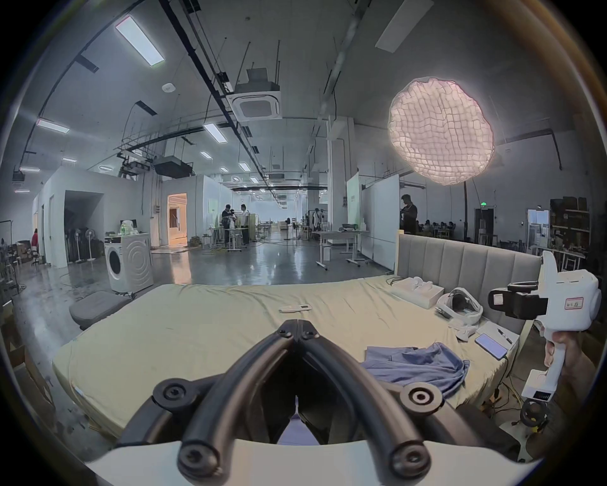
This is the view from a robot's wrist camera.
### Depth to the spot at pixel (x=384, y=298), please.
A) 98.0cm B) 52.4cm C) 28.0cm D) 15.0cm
A)

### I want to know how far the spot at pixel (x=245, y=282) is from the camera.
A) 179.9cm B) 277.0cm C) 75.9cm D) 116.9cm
B)

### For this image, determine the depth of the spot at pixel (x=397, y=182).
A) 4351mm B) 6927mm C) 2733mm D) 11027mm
C)

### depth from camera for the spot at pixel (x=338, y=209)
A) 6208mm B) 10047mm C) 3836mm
A)

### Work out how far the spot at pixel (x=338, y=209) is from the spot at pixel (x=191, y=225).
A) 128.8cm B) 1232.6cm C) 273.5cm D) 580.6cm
D)

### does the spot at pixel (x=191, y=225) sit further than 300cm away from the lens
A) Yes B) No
A)

